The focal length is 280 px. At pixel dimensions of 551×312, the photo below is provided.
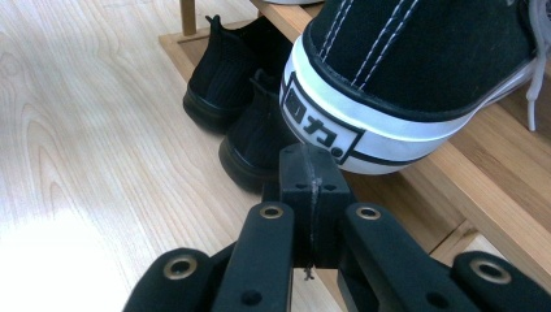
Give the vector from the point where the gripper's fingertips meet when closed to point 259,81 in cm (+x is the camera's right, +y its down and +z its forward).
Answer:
(-2.2, -6.7, 11.6)

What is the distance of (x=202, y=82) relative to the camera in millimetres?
298

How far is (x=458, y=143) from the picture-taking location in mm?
151

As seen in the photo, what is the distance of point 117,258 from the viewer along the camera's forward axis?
25.2 cm

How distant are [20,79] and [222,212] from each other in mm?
299

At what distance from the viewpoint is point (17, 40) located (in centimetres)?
37.4

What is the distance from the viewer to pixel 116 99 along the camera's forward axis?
0.351 metres

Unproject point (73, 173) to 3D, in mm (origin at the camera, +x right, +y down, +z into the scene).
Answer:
(-207, 18, 288)

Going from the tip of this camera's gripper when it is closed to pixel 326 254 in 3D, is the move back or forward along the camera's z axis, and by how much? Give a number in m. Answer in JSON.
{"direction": "back", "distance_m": 0.028}

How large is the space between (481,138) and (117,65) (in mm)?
416

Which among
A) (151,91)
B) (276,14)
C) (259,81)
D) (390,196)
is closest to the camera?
(276,14)

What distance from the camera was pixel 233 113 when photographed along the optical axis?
311 millimetres

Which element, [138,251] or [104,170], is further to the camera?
[104,170]

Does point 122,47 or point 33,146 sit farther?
point 122,47

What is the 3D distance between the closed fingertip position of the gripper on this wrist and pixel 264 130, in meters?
0.150

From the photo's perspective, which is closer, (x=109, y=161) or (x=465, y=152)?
(x=465, y=152)

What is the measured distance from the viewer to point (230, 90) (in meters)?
0.295

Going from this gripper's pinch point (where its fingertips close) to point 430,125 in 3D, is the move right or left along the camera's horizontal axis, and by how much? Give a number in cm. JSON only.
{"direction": "right", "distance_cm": 5.8}

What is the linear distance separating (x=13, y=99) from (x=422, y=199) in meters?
0.498

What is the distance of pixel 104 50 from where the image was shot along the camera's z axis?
0.395 meters

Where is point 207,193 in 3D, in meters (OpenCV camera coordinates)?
(-0.073, 0.040, 0.305)

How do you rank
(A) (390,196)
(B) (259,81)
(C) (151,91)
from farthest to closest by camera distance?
1. (C) (151,91)
2. (A) (390,196)
3. (B) (259,81)

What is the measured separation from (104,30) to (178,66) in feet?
0.447

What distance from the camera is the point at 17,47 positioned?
14.44 inches

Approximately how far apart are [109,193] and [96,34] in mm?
267

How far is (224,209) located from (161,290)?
0.250 meters

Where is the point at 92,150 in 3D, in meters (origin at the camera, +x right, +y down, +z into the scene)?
(-0.199, -0.006, 0.306)
